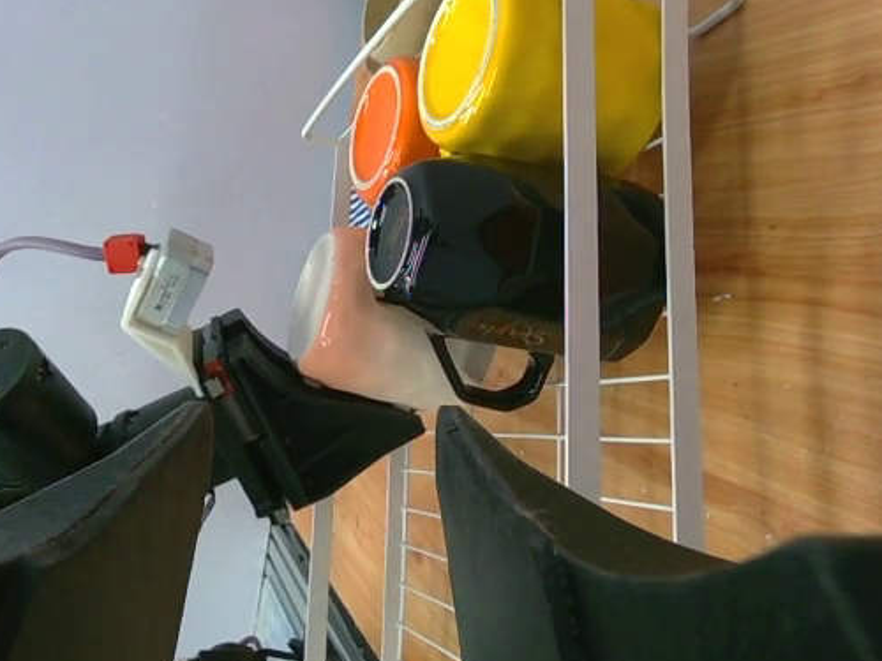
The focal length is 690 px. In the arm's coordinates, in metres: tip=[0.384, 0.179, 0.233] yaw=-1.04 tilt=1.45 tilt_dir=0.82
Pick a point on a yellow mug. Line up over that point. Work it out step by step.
Yellow mug: at (531, 62)
Where the gripper would land: right of the picture
Offset right in the picture ~ -0.031 m
Offset up in the picture ~ 0.166 m
Picture right, in the arm's axes = (cos(yaw), sin(yaw)) = (cos(-1.04), sin(-1.04)) = (0.506, -0.862)
Picture up, in the arm's axes = (-sin(yaw), cos(yaw)) = (0.862, 0.506)
Move = offset right * picture right + offset up * picture up = -0.031 * (0.506, -0.862) + 0.166 * (0.862, 0.506) = (0.127, 0.111) m
Target = tip + move = (0.384, 0.179) + (0.127, 0.111) = (0.511, 0.290) m
Length of the move = sqrt(0.127**2 + 0.111**2) = 0.169 m
Lined up before moving (within 0.02 m)? 0.169 >= 0.02, so no
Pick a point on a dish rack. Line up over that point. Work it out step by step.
Dish rack: at (581, 443)
Where the gripper would land: right of the picture
Offset right in the picture ~ -0.050 m
Offset up in the picture ~ 0.017 m
Picture right, in the arm's axes = (cos(yaw), sin(yaw)) = (cos(-1.04), sin(-1.04)) = (0.506, -0.862)
Picture up, in the arm's axes = (-sin(yaw), cos(yaw)) = (0.862, 0.506)
Move = offset right * picture right + offset up * picture up = -0.050 * (0.506, -0.862) + 0.017 * (0.862, 0.506) = (-0.011, 0.052) m
Target = tip + move = (0.384, 0.179) + (-0.011, 0.052) = (0.373, 0.231) m
Length of the move = sqrt((-0.011)**2 + 0.052**2) = 0.053 m
Lined up before moving (within 0.02 m)? 0.053 >= 0.02, so no
